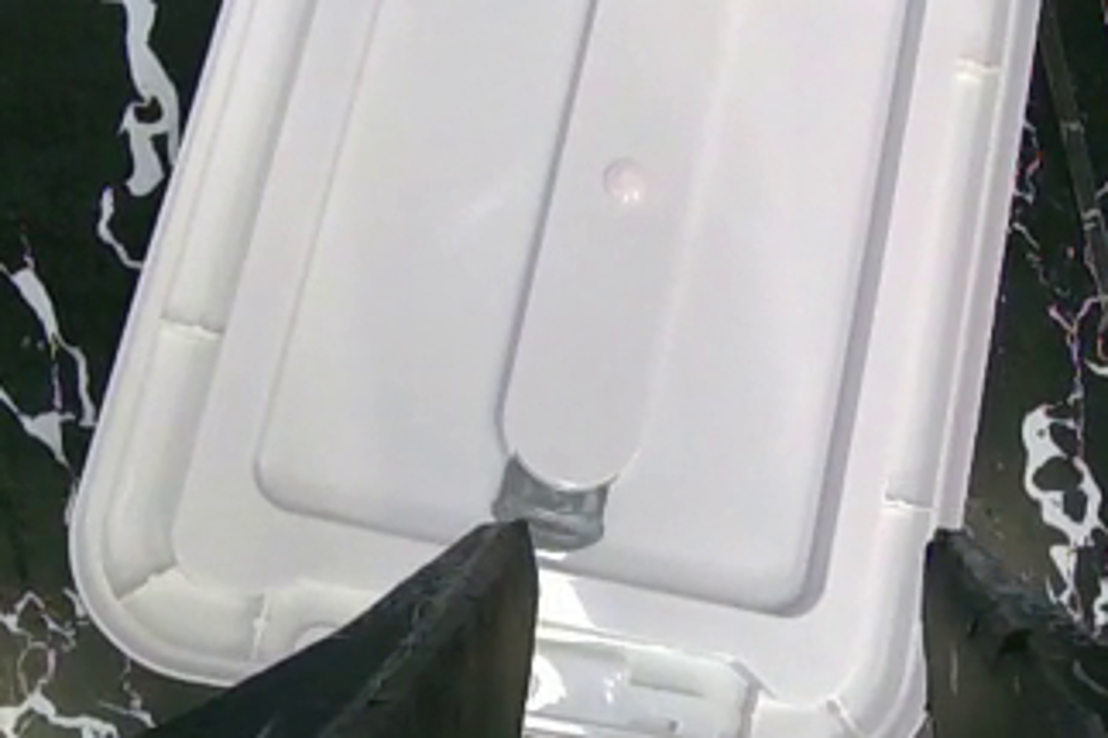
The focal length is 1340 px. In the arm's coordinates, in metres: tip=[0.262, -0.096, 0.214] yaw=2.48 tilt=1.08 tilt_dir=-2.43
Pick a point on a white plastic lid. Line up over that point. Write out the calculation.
White plastic lid: pixel (584, 217)
Spot straight below the gripper: (451, 593)
Gap right in the picture ≈ 0.030 m
Gap up in the picture ≈ 0.100 m
Picture right, in the arm's axes = (cos(yaw), sin(yaw)) = (cos(2.48), sin(2.48)) = (-0.789, 0.614)
Picture up, in the arm's axes = (-sin(yaw), cos(yaw)) = (-0.614, -0.789)
Move = gap right * picture right + gap up * picture up = 0.030 * (-0.789, 0.614) + 0.100 * (-0.614, -0.789) = (-0.085, -0.060) m
Target = tip + move = (0.262, -0.096) + (-0.085, -0.060) = (0.177, -0.156) m
Distance to move = sqrt((-0.085)^2 + (-0.060)^2) = 0.104 m
Lined up before the move (within 0.02 m)? 0.104 >= 0.02, so no
